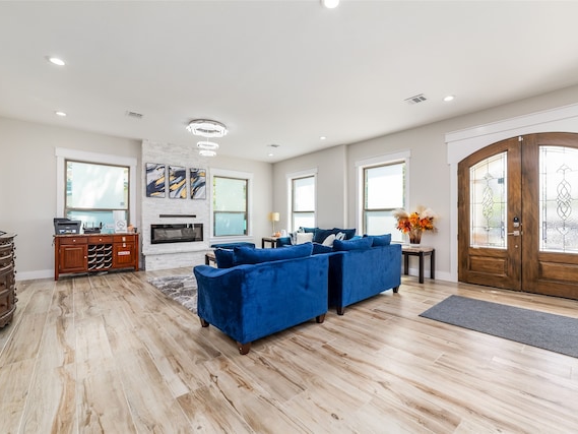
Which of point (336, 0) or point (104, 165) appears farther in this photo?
point (104, 165)

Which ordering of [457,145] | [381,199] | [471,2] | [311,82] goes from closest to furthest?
[471,2] < [311,82] < [457,145] < [381,199]

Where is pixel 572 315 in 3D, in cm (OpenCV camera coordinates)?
(334, 116, 296)

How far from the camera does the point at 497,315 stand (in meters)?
3.04

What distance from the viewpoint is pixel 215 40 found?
2688 mm

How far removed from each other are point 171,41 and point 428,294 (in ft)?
15.0

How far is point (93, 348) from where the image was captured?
99.9 inches

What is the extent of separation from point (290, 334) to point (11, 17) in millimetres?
3826

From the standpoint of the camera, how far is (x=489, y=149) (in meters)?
4.22

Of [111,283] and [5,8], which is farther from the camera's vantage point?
[111,283]

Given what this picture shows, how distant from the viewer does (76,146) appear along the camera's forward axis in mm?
5735

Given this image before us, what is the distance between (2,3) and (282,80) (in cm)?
252

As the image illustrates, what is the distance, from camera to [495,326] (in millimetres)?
2740

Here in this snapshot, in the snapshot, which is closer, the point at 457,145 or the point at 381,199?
the point at 457,145

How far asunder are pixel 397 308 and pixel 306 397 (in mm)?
2096

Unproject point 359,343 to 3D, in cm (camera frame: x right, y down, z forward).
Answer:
(68, 120, 250)

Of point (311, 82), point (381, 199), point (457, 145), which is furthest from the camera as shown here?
point (381, 199)

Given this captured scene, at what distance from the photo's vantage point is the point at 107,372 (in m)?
2.13

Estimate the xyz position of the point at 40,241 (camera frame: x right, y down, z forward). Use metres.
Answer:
(-4.76, 0.46, 5.40)

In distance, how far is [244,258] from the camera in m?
2.50

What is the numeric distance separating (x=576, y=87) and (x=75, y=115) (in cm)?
771

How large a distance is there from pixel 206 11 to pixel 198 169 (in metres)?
4.99

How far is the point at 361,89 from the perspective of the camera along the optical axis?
3647mm
